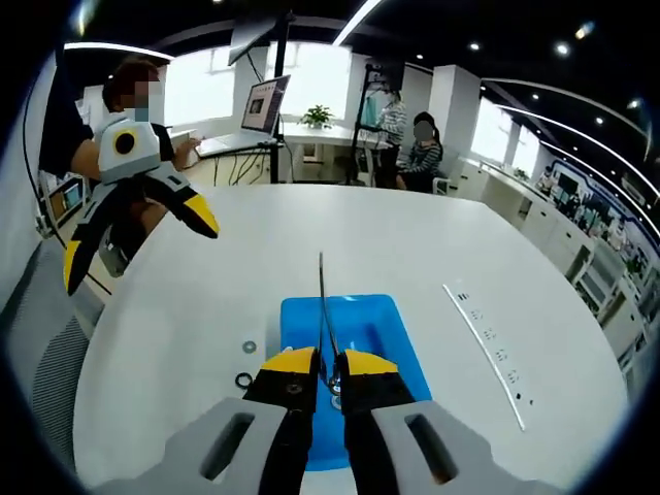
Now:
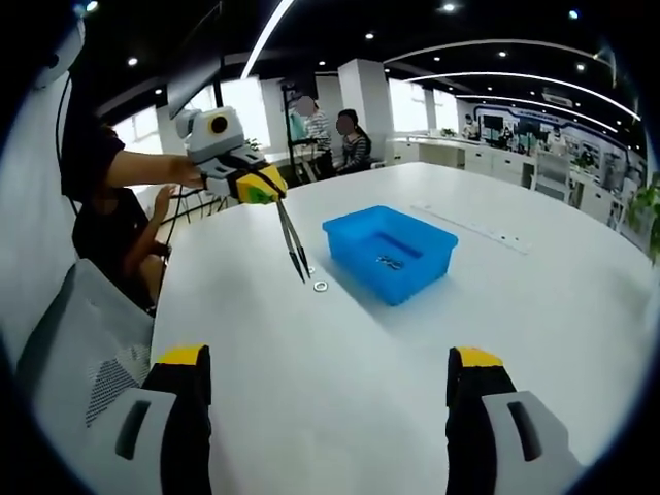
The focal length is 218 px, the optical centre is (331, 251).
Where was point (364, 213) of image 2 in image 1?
[355, 300]
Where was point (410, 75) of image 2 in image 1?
[504, 102]
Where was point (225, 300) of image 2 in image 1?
[155, 331]
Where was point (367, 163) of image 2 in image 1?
[431, 176]
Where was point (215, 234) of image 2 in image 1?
hidden
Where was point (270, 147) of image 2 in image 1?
[343, 121]
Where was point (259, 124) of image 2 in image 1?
[338, 94]
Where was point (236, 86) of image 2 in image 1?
[325, 50]
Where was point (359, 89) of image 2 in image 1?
[449, 96]
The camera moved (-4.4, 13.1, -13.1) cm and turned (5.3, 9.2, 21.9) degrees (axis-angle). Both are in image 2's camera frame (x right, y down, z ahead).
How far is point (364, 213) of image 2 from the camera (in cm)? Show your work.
In image 1: (355, 300)
Lens distortion: small
With the camera's turn undone = (355, 300) rotated by (-5.3, -9.2, -21.9) degrees = (341, 314)
Disparity in y = 314 − 213 = 101 px
Pixels from centre = 314 − 251 = 63 px
Depth = (focal length × move down − pixels from centre × move ahead) / disparity = (218 × 13.1 − 63 × (-13.1)) / 101 = (2855.8 − (-825.3)) / 101 = 3681.1 / 101 = 36.4 cm
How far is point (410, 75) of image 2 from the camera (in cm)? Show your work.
In image 1: (504, 102)
Lens distortion: too large to triangulate
Estimated depth ≈ 369.3 cm
